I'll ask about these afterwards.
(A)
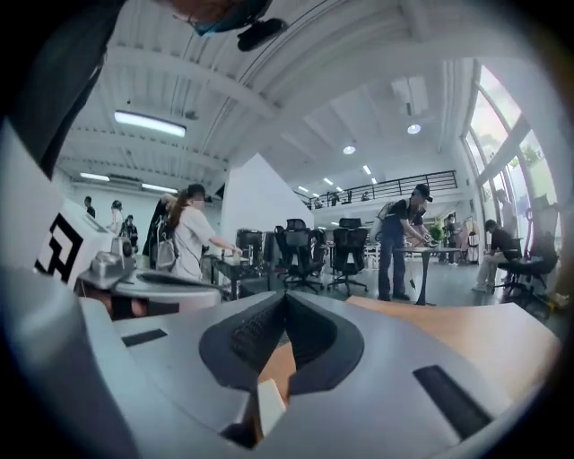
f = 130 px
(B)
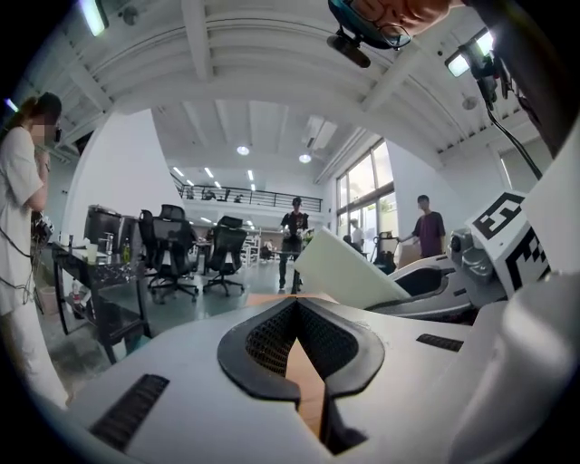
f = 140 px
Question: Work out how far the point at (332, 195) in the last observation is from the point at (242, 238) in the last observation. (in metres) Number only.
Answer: 5.05

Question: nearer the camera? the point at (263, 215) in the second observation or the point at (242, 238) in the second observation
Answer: point at (242, 238) in the second observation

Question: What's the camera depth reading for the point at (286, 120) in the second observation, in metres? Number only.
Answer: 4.15

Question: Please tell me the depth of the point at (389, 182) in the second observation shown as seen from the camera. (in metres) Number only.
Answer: 3.32

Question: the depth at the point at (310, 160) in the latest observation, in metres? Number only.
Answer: 5.81

